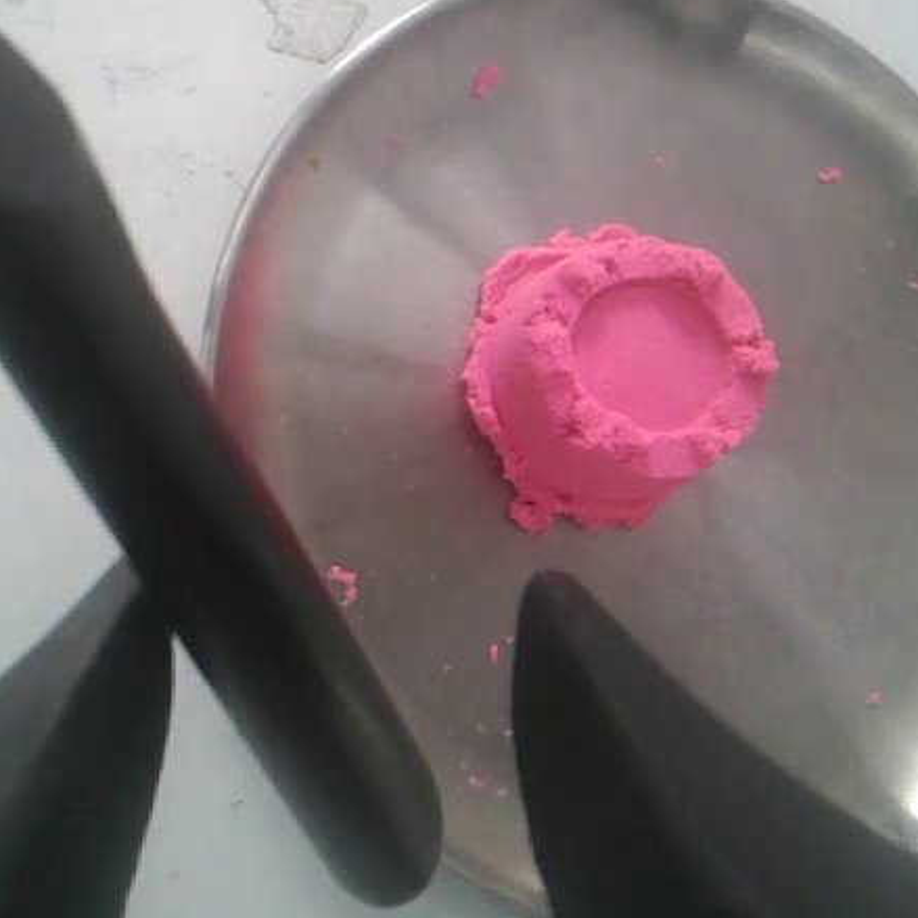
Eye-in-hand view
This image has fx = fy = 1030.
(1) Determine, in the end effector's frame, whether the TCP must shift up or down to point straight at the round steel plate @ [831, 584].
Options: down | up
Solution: down
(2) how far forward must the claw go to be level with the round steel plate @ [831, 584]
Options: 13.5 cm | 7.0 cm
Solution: 13.5 cm
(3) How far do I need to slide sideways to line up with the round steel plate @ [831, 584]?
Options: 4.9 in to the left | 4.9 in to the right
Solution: 4.9 in to the right
